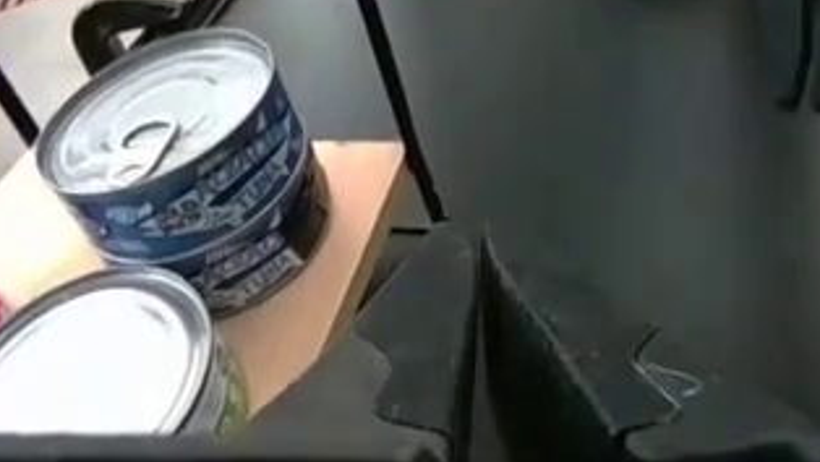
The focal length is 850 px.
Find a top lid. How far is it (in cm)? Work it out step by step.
Position in the image: (173, 97)
Opposite edges: (39, 162), (270, 57)
Apparent size = sqrt((270 - 39)**2 + (162 - 57)**2) = 254 px
Actual size ~ 8.3 cm
Distance from the camera = focal length * actual size / apparent size = 850 * 8.3 / 254 = 27.8 cm
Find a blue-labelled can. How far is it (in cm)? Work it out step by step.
Position in the image: (173, 150)
Opposite edges: (61, 195), (288, 100)
Apparent size = sqrt((288 - 61)**2 + (195 - 100)**2) = 246 px
Actual size ~ 7.6 cm
Distance from the camera = focal length * actual size / apparent size = 850 * 7.6 / 246 = 26.3 cm
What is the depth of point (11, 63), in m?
2.46
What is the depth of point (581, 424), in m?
0.07
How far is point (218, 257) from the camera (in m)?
0.27
